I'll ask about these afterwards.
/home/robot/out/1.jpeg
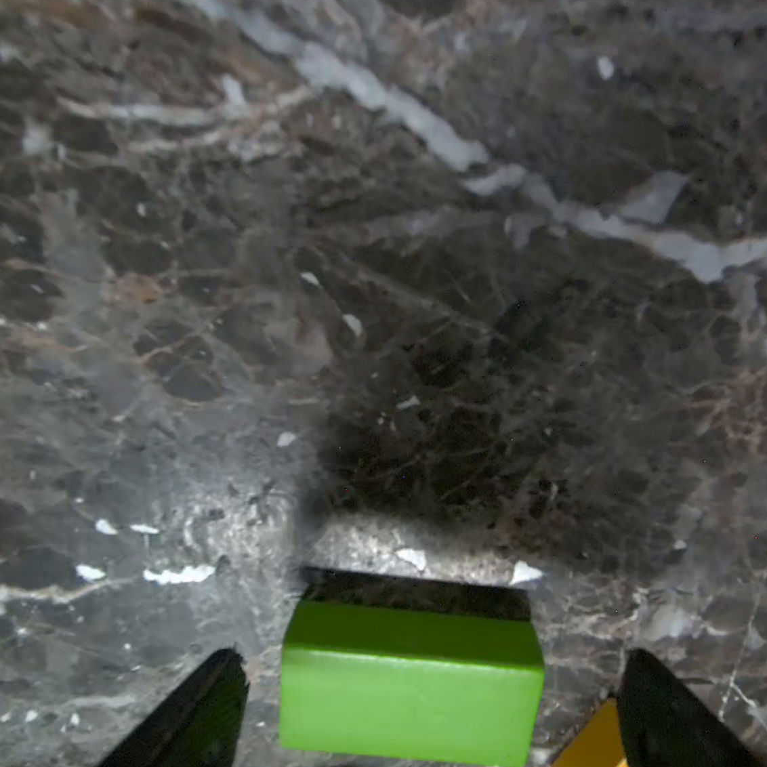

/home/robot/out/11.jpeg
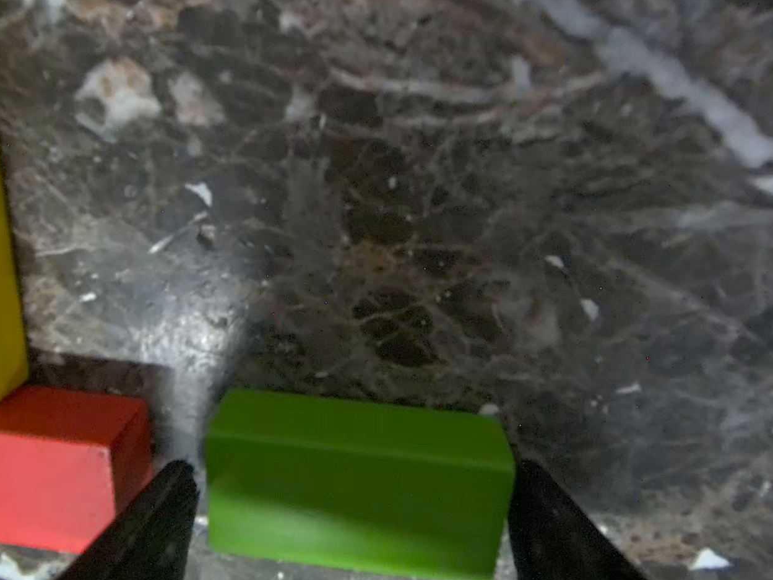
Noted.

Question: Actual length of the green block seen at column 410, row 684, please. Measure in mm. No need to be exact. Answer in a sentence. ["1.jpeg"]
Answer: It's 61 mm long.

